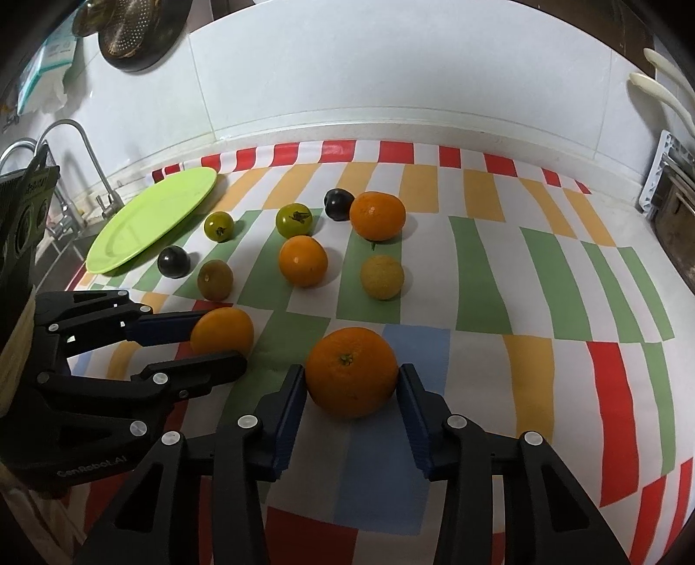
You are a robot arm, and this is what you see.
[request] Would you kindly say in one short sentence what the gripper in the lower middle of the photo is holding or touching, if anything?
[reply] It has an orange fruit between its two black jaws.
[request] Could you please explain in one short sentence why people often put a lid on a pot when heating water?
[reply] A lid keeps heat in, so the water boils sooner and uses less energy.
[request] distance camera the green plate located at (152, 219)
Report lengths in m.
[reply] 0.265 m.
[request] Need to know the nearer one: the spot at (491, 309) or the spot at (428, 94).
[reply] The spot at (491, 309).
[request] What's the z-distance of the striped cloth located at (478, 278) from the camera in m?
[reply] 0.164 m.
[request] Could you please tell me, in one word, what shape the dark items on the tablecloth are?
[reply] Round
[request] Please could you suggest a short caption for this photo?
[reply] Robot grippers at work on a kitchen counter
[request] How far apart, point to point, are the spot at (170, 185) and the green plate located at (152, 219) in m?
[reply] 0.085 m.
